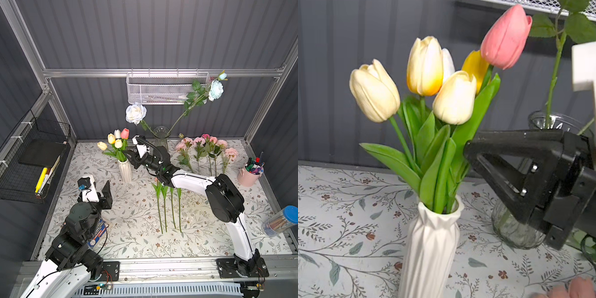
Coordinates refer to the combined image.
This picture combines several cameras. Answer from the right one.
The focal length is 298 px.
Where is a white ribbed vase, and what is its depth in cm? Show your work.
Pixel: (429, 261)
Edges: (404, 255), (452, 263)
Apparent size = √((452 - 404)² + (263 - 255)²) = 49 px
Real size ≈ 5.6 cm
Depth = focal length · real size / apparent size = 298 · 5.6 / 49 = 34.1 cm
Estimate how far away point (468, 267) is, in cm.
49.2
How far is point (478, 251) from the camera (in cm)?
52.0
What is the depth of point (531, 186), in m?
0.236
